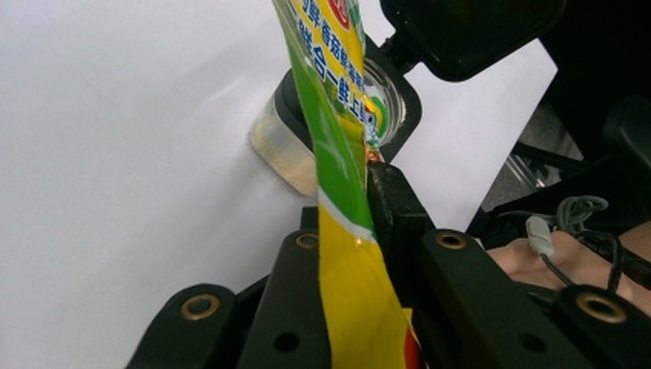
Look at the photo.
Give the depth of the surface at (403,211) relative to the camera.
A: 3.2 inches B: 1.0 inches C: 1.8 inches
A

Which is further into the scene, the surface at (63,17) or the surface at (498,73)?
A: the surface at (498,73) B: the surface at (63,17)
A

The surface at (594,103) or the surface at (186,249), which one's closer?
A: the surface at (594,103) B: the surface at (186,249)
B

